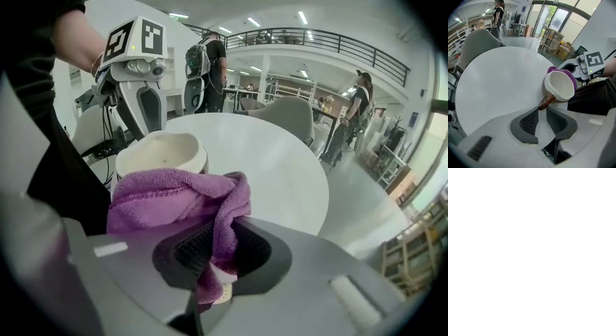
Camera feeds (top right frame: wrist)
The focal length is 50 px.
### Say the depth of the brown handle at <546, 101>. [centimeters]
Maybe 10.1 cm.

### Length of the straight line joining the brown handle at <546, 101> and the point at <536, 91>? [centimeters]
Estimated: 8.0 cm.

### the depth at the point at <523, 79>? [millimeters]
The point at <523, 79> sits about 193 mm away.

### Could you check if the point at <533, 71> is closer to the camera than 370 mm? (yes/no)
yes

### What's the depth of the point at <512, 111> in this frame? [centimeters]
13.5 cm or so.

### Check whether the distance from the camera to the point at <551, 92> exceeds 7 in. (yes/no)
no

